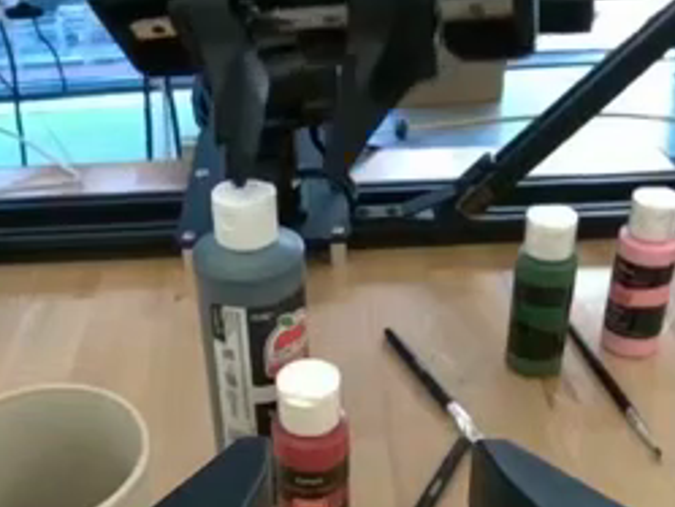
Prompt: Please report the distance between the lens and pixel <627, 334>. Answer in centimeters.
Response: 53.0

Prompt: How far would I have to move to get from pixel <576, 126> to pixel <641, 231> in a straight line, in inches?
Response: 5.3

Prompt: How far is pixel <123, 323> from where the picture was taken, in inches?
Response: 22.7

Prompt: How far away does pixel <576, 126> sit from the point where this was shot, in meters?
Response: 0.616

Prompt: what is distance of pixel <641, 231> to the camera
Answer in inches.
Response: 19.8

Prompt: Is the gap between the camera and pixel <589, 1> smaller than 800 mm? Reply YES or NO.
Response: NO.

